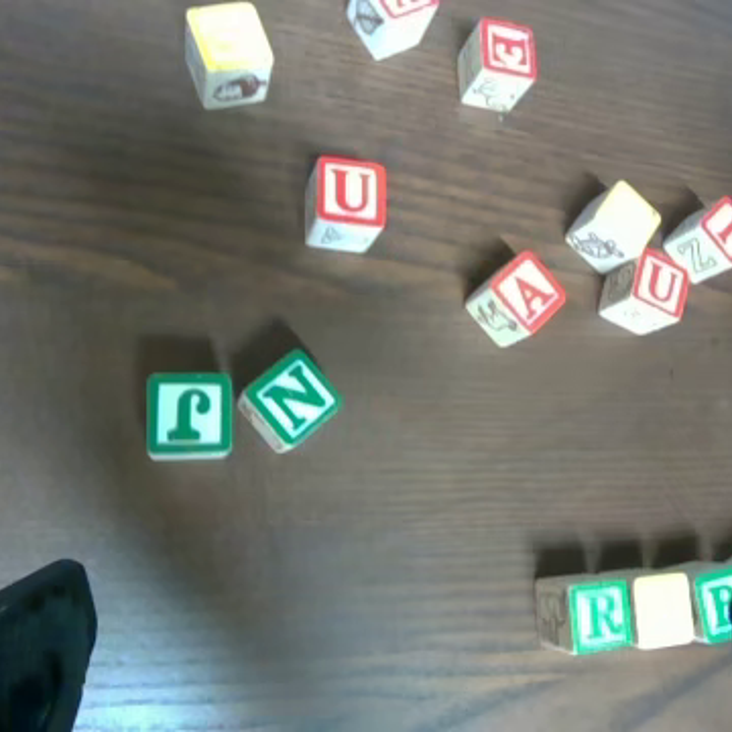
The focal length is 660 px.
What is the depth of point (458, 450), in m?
0.312
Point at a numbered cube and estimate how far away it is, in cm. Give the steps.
Pixel: (499, 53)
Opposite edges: (461, 57), (536, 74)
Span in the image = sqrt((536 - 461)^2 + (74 - 57)^2) = 77 px
True span ≈ 4.0 cm
Distance from the camera = focal length * true span / span in the image = 660 * 4.0 / 77 = 34.3 cm
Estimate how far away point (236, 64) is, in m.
0.283
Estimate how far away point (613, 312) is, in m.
0.346
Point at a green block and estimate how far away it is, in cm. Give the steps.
Pixel: (188, 397)
Opposite edges: (147, 416), (230, 416)
Span in the image = 230 - 147 = 83 px
True span ≈ 3.0 cm
Distance from the camera = focal length * true span / span in the image = 660 * 3.0 / 83 = 23.9 cm
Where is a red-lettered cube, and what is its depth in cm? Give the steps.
Pixel: (346, 206)
Opposite edges: (345, 159), (345, 251)
Span in the image = 251 - 159 = 92 px
True span ≈ 4.1 cm
Distance from the camera = focal length * true span / span in the image = 660 * 4.1 / 92 = 29.4 cm
